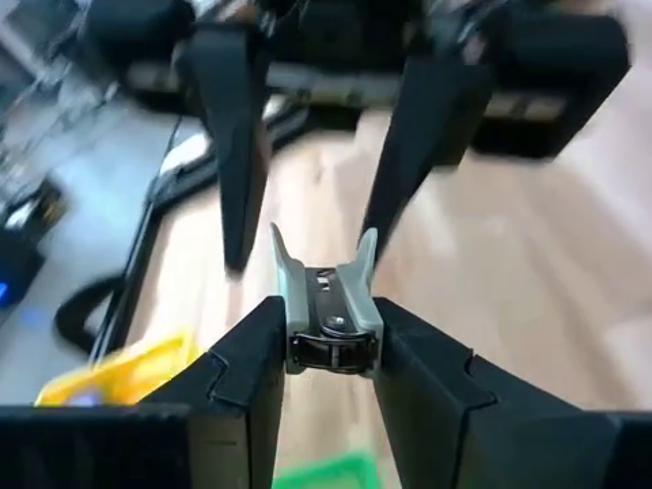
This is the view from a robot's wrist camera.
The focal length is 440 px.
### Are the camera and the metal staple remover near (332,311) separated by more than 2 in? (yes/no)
yes

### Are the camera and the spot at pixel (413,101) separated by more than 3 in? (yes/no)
yes

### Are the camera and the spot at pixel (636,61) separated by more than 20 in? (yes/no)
no

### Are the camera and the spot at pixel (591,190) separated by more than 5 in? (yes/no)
yes

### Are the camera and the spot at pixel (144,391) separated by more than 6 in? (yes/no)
yes

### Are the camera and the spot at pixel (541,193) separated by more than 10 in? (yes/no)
yes

